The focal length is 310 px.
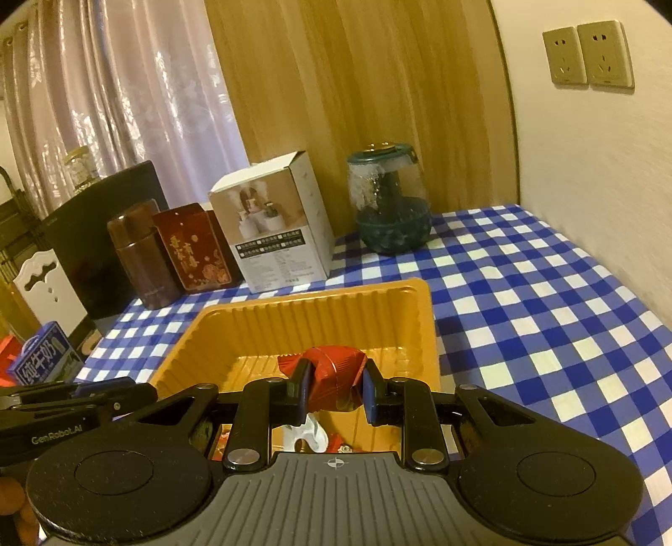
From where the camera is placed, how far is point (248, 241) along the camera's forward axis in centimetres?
45.6

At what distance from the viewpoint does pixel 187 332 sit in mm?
337

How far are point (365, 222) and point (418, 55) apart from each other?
32.1cm

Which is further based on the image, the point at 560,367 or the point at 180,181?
the point at 180,181

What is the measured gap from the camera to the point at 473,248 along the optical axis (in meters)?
0.454

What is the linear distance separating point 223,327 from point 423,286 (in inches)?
9.40

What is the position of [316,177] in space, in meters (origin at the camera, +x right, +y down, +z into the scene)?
(-0.034, -0.202, 0.536)

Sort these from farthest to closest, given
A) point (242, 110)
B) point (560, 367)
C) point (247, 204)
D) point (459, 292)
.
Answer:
1. point (242, 110)
2. point (247, 204)
3. point (459, 292)
4. point (560, 367)

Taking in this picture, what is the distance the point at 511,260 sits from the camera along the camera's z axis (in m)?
0.400

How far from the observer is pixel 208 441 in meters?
0.072

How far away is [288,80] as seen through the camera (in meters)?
0.443

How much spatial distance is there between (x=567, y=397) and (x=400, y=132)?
0.476 metres

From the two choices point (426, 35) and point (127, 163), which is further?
point (127, 163)

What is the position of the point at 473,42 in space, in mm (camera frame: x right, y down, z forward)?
(247, -445, 390)

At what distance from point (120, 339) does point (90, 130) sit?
144.5 centimetres

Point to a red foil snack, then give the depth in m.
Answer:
(336, 373), 0.128 m

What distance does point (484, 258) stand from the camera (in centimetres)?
41.8

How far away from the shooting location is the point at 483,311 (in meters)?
0.335
